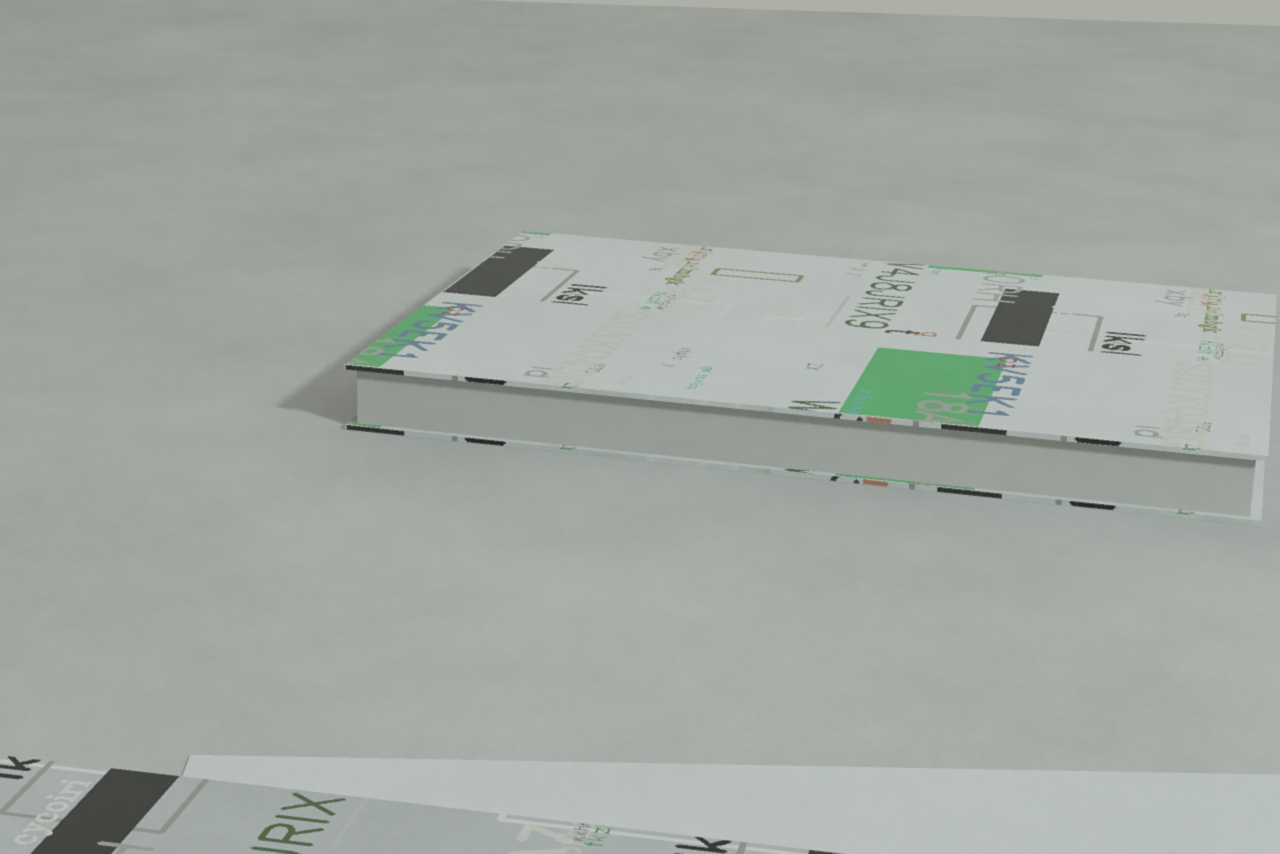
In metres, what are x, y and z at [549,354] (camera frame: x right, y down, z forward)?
(-0.018, -0.014, 0.482)

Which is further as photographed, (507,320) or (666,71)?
(666,71)

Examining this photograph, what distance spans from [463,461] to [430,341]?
38 millimetres

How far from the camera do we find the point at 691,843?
316mm

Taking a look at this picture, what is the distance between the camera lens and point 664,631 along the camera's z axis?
1.262 feet

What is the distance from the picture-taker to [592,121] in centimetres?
77.8

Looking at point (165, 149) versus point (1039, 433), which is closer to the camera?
point (1039, 433)

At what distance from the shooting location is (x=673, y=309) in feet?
1.694

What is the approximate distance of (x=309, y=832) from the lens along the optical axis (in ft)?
1.039

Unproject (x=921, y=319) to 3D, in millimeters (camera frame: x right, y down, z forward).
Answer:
(58, -22, 513)

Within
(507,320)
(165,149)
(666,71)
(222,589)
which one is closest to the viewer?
(222,589)

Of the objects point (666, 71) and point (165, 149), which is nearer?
point (165, 149)

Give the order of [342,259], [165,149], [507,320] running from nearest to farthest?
[507,320]
[342,259]
[165,149]

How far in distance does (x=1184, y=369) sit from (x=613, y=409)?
0.113 metres

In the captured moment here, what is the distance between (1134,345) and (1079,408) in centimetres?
4.7

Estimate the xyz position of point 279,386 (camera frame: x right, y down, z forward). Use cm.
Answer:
(-7.3, -0.8, 50.2)

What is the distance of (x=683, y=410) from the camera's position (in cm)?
45.9

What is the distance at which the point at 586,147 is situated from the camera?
73.9cm

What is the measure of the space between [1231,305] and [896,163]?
21.0 centimetres

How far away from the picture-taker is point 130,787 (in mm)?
328

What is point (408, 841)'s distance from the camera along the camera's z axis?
0.315m

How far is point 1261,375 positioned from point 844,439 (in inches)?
3.46

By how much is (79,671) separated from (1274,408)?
25.6cm
